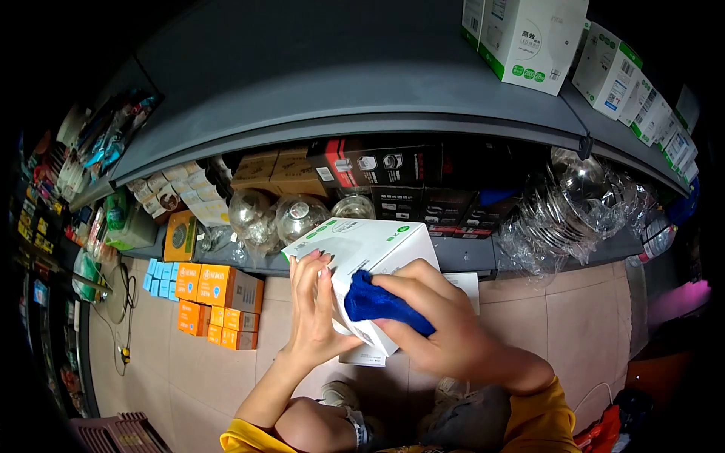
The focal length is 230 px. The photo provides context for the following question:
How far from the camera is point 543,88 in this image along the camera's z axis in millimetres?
207

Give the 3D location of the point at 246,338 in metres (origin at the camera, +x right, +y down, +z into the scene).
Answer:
(-0.367, 0.349, 0.603)

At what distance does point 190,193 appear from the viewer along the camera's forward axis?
1.723 ft

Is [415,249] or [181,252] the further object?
[181,252]

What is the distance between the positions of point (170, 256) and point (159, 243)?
114 millimetres

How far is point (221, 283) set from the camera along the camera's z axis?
0.543m

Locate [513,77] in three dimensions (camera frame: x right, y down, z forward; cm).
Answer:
(19.5, -19.5, 20.9)

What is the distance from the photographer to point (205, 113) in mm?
252

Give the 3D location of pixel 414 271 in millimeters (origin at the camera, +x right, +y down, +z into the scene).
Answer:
(37, 32, 164)

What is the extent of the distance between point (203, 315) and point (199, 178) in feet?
1.356

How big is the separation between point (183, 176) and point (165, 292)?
426 millimetres

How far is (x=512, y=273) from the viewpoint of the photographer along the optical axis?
51.8 cm

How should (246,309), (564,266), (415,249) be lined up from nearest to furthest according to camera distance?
1. (415,249)
2. (564,266)
3. (246,309)

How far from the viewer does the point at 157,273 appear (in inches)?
23.55

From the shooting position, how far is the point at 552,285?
0.618 meters

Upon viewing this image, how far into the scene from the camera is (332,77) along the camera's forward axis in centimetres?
23.9

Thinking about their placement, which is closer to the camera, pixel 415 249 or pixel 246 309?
pixel 415 249

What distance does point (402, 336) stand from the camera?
0.504ft

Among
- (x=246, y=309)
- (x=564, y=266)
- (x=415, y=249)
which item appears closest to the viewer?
(x=415, y=249)

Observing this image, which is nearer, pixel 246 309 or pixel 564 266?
pixel 564 266

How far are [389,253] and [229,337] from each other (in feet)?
2.080

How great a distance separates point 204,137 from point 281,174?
0.288 m

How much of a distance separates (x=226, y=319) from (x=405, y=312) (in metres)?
0.657
